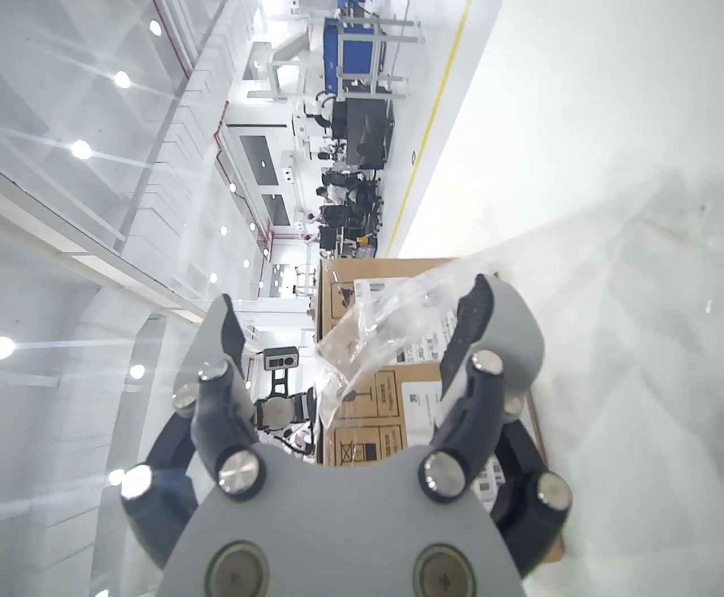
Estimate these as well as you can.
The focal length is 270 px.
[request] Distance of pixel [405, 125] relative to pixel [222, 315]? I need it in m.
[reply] It's about 3.67 m.
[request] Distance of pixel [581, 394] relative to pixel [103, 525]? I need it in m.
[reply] It's about 5.21 m.
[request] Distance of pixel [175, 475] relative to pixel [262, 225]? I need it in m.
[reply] It's about 7.18 m.
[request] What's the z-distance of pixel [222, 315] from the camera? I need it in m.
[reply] Around 0.11 m.
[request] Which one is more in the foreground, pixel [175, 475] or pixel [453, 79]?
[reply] That's pixel [175, 475].
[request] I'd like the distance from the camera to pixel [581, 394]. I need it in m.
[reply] Around 0.16 m.
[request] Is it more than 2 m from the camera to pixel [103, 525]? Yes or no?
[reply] yes
